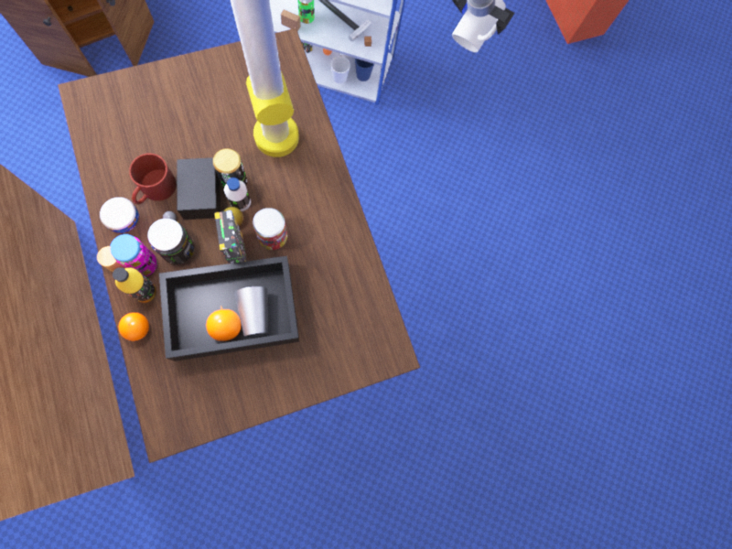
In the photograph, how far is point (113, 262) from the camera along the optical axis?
4.141 feet

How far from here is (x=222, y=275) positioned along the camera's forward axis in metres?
1.310

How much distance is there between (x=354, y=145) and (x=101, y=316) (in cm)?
126.5

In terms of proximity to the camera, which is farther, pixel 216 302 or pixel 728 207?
pixel 728 207

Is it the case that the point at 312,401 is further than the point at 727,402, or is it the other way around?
the point at 727,402

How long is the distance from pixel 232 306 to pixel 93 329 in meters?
1.001

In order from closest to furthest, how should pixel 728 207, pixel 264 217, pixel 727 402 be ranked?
pixel 264 217 < pixel 727 402 < pixel 728 207

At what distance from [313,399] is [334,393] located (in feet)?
0.170

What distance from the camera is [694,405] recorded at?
2.194m

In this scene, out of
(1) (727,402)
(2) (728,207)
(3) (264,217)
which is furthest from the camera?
(2) (728,207)

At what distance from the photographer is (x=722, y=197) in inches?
96.51

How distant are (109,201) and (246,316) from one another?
18.19 inches

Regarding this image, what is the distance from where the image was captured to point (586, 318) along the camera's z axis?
88.72 inches

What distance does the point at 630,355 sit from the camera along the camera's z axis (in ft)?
7.309

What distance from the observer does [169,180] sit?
52.50 inches

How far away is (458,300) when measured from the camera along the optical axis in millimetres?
2231

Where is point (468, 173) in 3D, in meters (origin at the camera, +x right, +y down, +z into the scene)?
(0.455, -0.451, 2.383)

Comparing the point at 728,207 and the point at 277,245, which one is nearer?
the point at 277,245

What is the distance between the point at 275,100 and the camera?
120.9cm

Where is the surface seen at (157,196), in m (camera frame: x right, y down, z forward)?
(-0.526, -0.198, 1.347)

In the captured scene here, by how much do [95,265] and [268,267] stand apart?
1198 mm

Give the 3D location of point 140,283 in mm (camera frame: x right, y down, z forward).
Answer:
(-508, 20, 1203)

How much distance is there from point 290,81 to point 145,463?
4.800 feet
